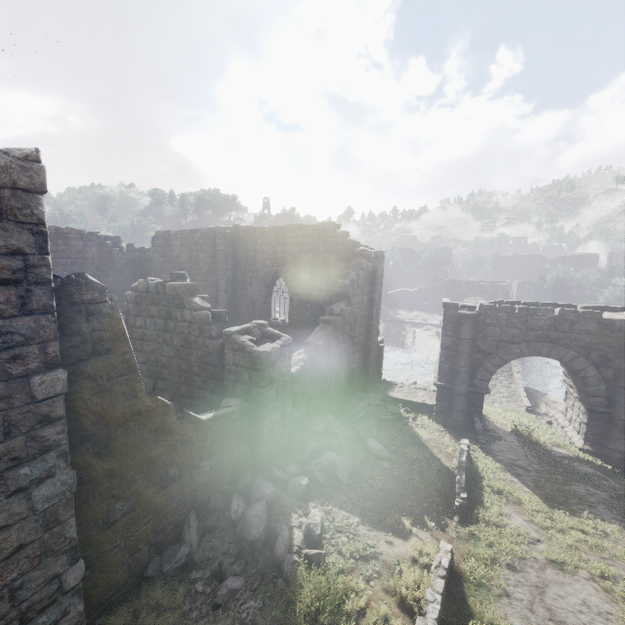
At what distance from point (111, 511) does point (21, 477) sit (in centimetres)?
187

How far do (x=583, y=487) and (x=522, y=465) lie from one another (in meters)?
1.55

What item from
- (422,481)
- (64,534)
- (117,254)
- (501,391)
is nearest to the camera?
(64,534)

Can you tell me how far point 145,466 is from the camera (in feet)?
18.4

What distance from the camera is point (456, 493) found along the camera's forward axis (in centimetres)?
813

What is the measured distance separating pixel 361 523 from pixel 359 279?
10.1 metres

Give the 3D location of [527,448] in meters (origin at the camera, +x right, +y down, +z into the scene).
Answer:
(8.35, 5.29, 12.12)

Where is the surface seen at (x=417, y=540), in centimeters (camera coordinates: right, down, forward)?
(232, 505, 691)

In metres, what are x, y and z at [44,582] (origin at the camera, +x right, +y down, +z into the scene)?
(-3.54, 3.56, 4.12)

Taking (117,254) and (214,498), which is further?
(117,254)

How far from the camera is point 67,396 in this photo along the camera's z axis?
14.5 ft

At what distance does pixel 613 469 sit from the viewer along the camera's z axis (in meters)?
11.3

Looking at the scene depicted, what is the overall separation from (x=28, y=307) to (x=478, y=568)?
8715 mm

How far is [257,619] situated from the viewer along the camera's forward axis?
17.1 ft

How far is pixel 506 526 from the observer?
7.44 metres

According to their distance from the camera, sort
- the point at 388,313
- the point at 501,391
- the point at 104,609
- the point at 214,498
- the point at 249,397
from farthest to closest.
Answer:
the point at 388,313, the point at 501,391, the point at 249,397, the point at 214,498, the point at 104,609

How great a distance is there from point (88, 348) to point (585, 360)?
15.9 m

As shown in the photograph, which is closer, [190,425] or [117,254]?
[190,425]

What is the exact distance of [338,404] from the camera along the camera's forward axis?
13773 millimetres

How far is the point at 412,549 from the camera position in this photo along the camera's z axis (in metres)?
6.70

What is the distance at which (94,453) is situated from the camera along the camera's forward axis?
4.79 meters

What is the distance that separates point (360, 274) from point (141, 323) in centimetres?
947
